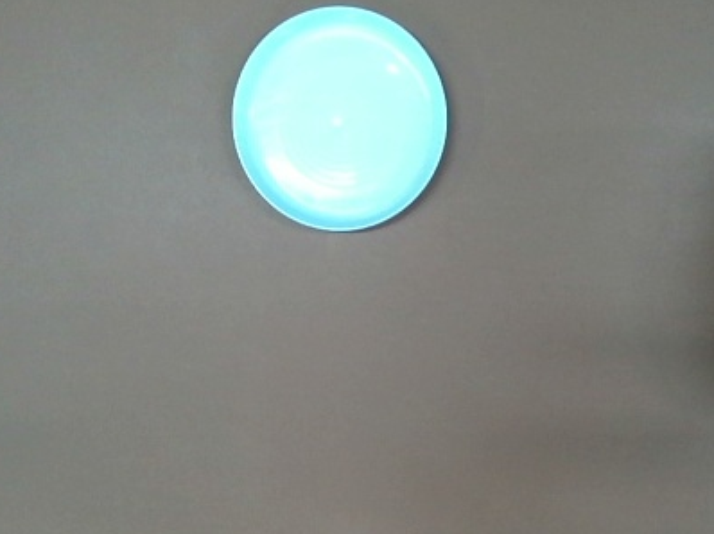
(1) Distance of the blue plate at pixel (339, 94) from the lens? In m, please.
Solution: 0.598 m
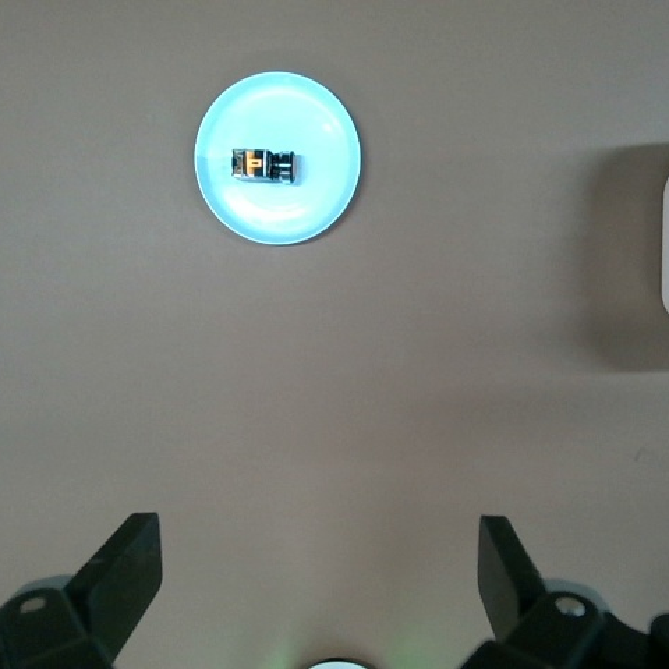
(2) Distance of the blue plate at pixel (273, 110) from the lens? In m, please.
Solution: 0.596 m
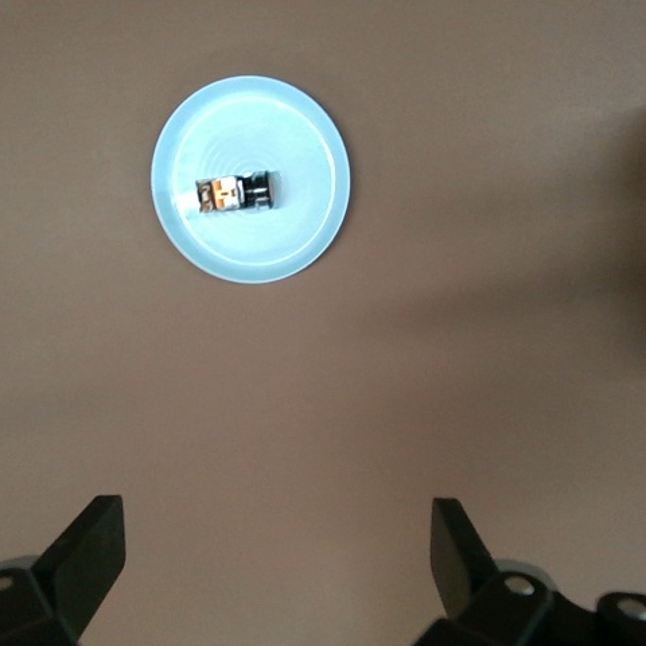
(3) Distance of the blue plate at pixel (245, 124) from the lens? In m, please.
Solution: 0.476 m
